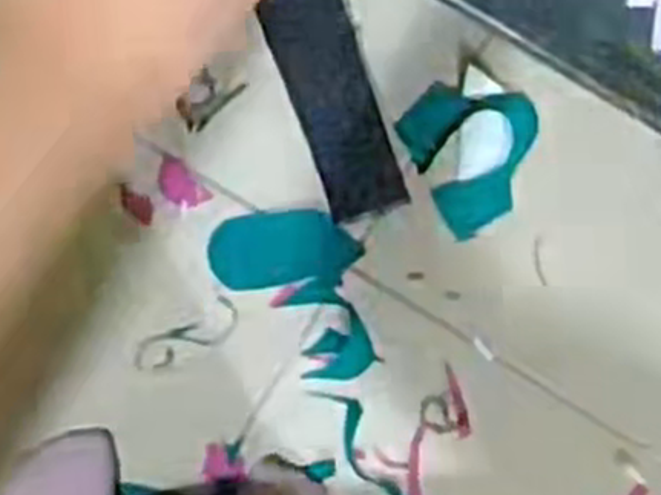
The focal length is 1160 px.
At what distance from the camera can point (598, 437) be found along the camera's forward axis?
1045 millimetres

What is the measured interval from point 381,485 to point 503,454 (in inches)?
4.47

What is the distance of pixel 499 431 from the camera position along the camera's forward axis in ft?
3.371

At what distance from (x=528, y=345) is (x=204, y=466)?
0.300 meters

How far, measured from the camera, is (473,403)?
1022 mm

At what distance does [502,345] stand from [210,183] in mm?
291

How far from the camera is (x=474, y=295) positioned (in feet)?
3.323

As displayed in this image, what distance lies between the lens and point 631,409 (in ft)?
3.411

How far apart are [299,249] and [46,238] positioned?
0.732 metres

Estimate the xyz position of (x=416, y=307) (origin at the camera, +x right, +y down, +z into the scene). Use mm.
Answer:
(74, 52, 1004)

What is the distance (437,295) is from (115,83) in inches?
30.47

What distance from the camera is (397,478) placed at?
101.3 cm

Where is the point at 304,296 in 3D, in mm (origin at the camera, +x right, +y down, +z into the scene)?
(-22, 42, 985)

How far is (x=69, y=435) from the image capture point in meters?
0.956

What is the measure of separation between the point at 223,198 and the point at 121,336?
0.142 meters

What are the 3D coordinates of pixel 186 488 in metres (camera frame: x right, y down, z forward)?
(-0.121, 0.203, 0.974)

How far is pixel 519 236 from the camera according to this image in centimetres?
101.1

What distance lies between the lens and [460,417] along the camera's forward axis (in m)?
1.019
